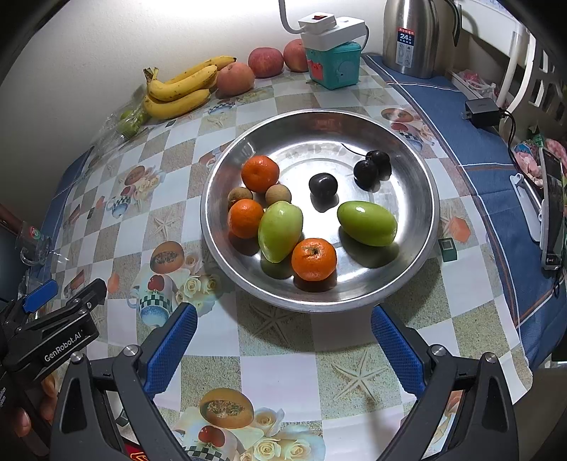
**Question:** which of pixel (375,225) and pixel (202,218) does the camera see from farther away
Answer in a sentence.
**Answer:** Checking pixel (375,225) against pixel (202,218), the farther from the camera turns out to be pixel (202,218).

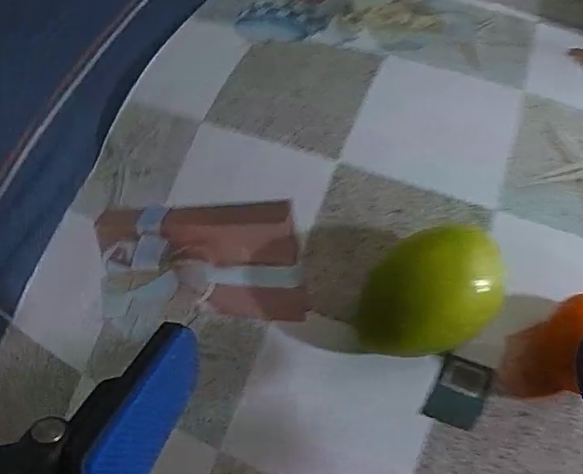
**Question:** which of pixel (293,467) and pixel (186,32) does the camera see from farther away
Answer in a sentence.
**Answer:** Checking pixel (293,467) against pixel (186,32), the farther from the camera turns out to be pixel (186,32).

